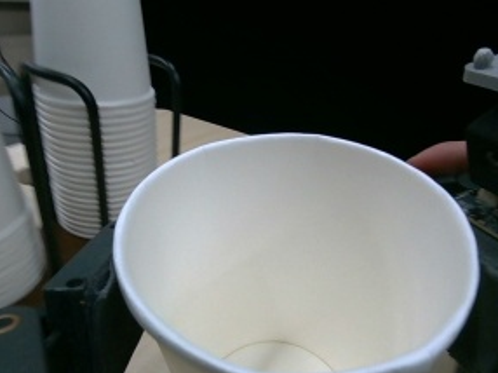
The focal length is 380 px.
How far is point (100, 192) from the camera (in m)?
0.233
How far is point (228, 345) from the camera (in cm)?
12.7
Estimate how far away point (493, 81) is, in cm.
12.8
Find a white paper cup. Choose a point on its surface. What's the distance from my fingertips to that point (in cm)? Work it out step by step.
Where the fingertips would meet: at (286, 234), depth ≈ 11.4 cm
White paper cup: at (296, 251), depth ≈ 10.6 cm
Ahead = object depth - fingertip depth = 10.6 - 11.4 = -0.8 cm
Right of the fingertips ≈ 0.2 cm
Down from the fingertips ≈ 0.4 cm
Distance = √(ahead² + right² + down²) = √((-0.8)² + 0.2² + 0.4²) = 0.9 cm
